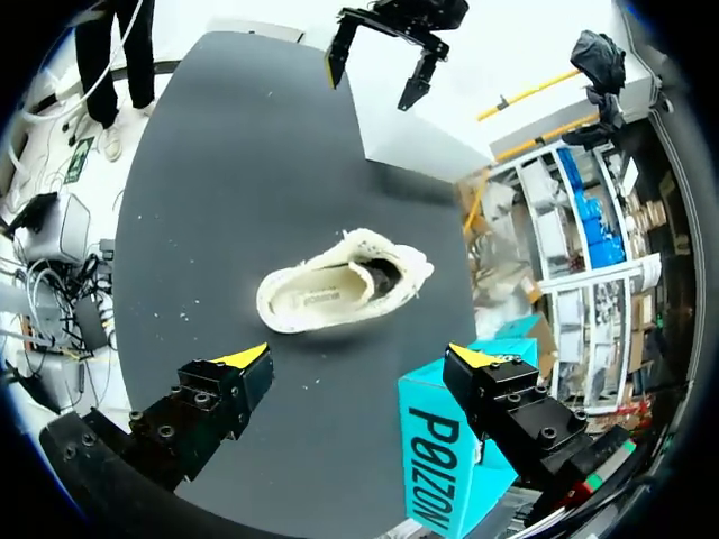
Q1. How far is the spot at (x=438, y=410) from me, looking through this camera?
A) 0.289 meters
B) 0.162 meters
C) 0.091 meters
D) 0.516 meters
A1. A

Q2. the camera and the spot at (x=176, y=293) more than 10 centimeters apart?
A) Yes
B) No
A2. A

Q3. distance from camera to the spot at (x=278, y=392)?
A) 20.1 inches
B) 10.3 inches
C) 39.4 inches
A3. B

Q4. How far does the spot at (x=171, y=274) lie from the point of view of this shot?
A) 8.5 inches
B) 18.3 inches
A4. A

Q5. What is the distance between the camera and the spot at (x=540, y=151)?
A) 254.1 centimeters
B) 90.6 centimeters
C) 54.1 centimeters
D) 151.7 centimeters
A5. D

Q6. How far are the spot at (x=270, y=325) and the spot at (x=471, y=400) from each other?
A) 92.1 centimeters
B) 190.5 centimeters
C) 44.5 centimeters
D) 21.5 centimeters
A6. D

